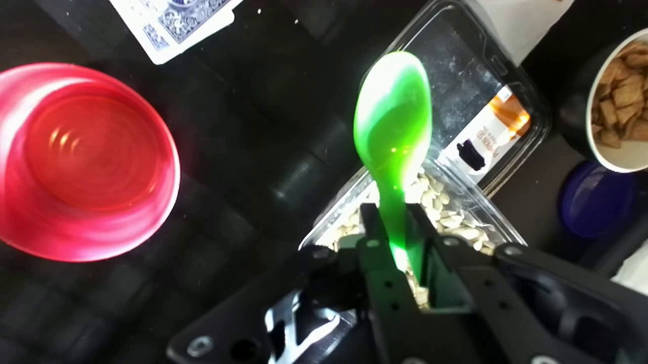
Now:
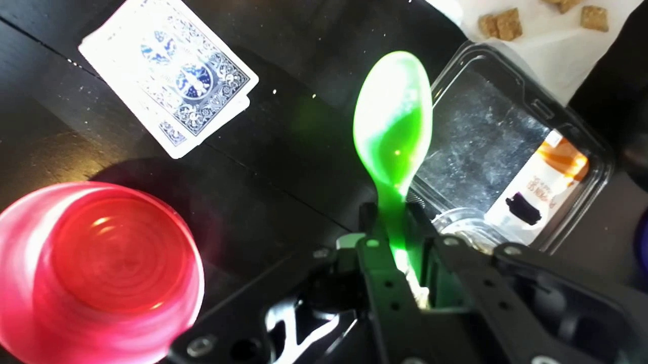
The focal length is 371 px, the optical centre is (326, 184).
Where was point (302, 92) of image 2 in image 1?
[285, 16]
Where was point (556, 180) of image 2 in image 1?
[501, 133]
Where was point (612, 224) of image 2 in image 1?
[542, 177]
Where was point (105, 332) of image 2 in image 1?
[77, 224]
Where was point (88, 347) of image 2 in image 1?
[60, 235]
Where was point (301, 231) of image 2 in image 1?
[273, 152]
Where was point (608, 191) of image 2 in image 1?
[543, 148]
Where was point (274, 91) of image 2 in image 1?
[259, 10]
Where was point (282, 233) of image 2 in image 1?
[254, 151]
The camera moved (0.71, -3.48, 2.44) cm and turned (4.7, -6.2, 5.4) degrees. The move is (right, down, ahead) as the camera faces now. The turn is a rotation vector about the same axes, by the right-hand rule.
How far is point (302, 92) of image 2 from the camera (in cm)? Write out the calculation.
Same point in image 1: (285, 16)
Lens distortion: small
With the camera's turn undone = (285, 16) rotated by (-4.7, 6.2, -5.4) degrees = (312, 55)
Disparity in y = 55 - 92 = -37 px
Pixels from centre = 55 - 184 = -129 px
Depth = (focal length * move down - pixels from centre * move ahead) / disparity = (371 * (-3.48) - (-129) * 2.44) / (-37) = (-1291.08 - (-314.76)) / (-37) = -976.32 / (-37) = 26.4 cm
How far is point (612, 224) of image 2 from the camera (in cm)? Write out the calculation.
Same point in image 1: (542, 177)
Lens distortion: small
With the camera's turn undone = (542, 177) rotated by (-4.7, 6.2, -5.4) degrees = (599, 184)
Disparity in y = 184 - 224 = -40 px
Pixels from centre = 184 - 184 = 0 px
Depth = (focal length * move down - pixels from centre * move ahead) / disparity = (371 * (-3.48) - 0 * 2.44) / (-40) = (-1291.08 - 0) / (-40) = -1291.08 / (-40) = 32.3 cm
